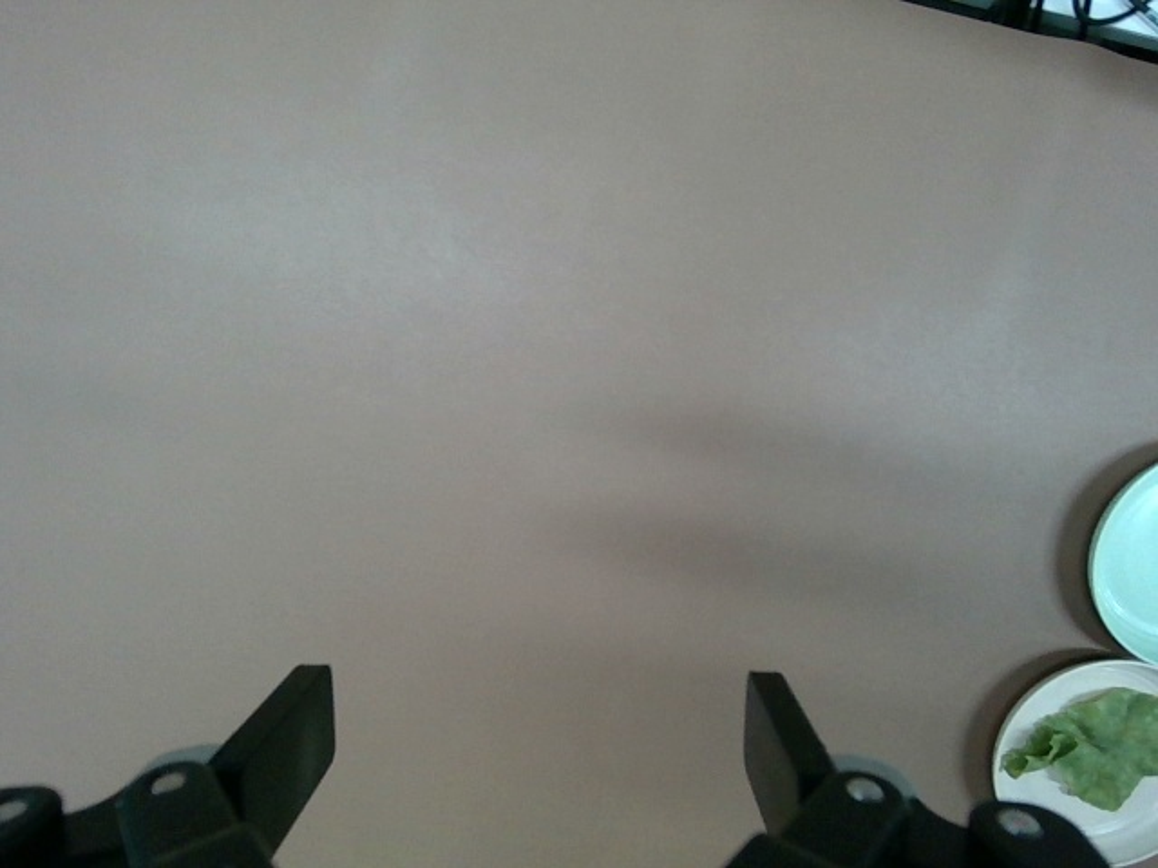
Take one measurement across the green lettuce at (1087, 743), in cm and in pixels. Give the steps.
True size ≈ 9.9 cm
Endpoints: (1069, 793), (1107, 691)
Size in pixels = √((1107 - 1069)² + (793 - 691)²) = 109 px
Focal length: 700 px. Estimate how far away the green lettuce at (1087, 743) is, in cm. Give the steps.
Depth = focal length × true size / size in pixels = 700 × 9.9 / 109 = 63.6 cm
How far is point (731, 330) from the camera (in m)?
0.576
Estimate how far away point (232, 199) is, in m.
0.555
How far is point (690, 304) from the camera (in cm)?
57.2
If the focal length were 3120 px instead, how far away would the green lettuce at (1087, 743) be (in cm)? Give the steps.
Depth = focal length × true size / size in pixels = 3120 × 9.9 / 109 = 283.4 cm
